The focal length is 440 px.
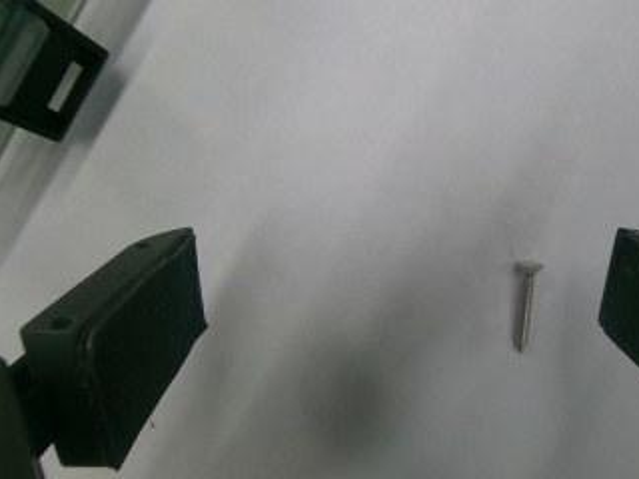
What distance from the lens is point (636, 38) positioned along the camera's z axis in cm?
11.1

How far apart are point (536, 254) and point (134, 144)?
114 mm

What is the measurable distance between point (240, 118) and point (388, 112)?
0.132 feet

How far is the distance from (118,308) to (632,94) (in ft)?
0.437

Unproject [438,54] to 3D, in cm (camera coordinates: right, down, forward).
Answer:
(3.3, -5.0, 11.6)

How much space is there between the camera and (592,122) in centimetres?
11.2

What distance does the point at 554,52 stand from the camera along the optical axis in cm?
11.3

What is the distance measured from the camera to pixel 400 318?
0.117 meters

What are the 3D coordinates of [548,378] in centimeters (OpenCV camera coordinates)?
(6.3, 3.8, 11.4)

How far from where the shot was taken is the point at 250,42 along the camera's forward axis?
0.120 m

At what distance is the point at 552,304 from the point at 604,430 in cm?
3.8

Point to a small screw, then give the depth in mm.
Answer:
(526, 304), 113 mm

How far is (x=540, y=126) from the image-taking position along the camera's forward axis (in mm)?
113

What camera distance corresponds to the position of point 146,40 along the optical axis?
122mm

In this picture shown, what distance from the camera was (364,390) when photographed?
0.118 m
